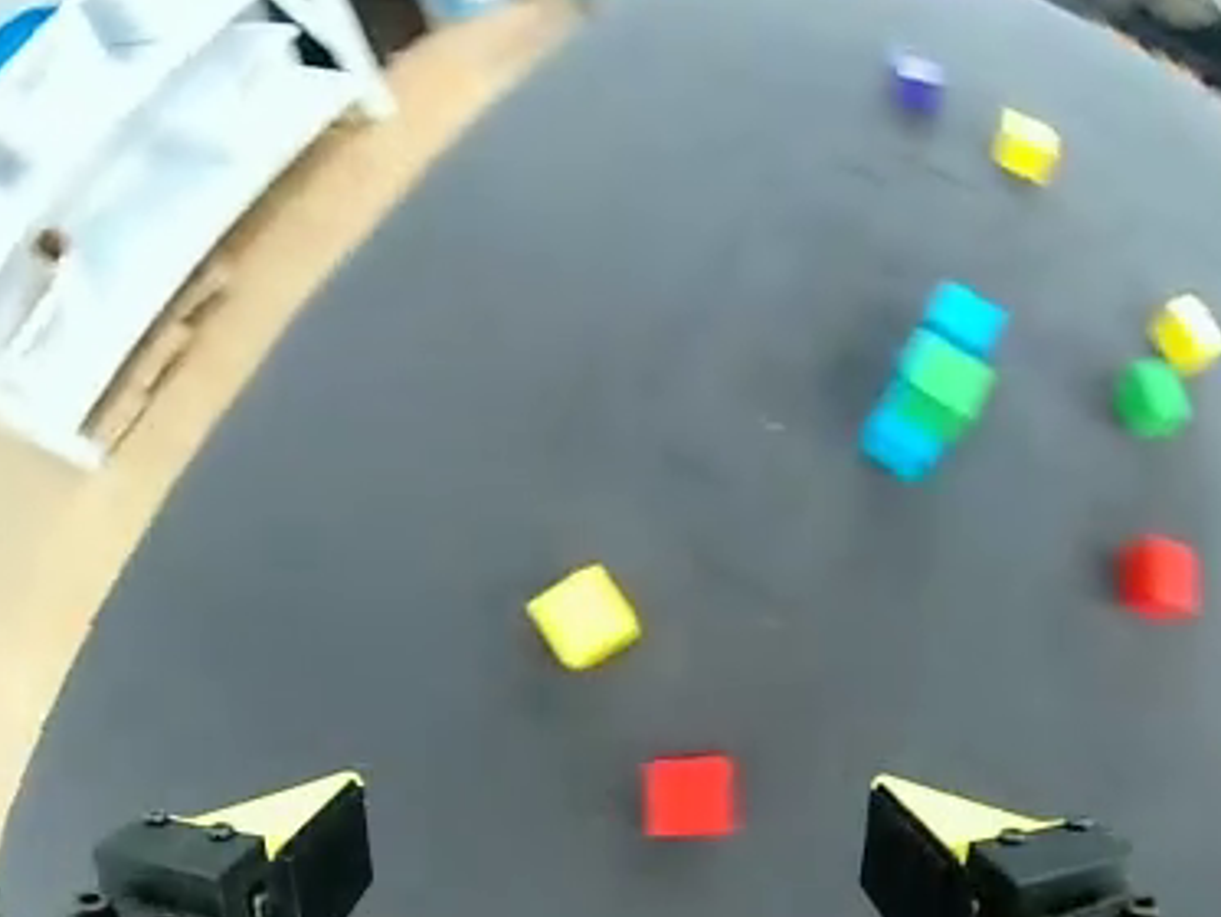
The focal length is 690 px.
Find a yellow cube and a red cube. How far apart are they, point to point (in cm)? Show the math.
Yellow cube: at (584, 614), depth: about 28.0 cm
Red cube: at (682, 790), depth: about 25.5 cm
Difference across the image: about 7.8 cm
Depth difference = 28.0 - 25.5 = 2.5 cm
Total distance = sqrt(difference across the image^2 + depth difference^2) = sqrt(7.8^2 + 2.5^2) = 8.2 cm
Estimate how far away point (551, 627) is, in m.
0.279
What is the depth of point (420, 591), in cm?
32.0
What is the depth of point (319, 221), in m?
1.349
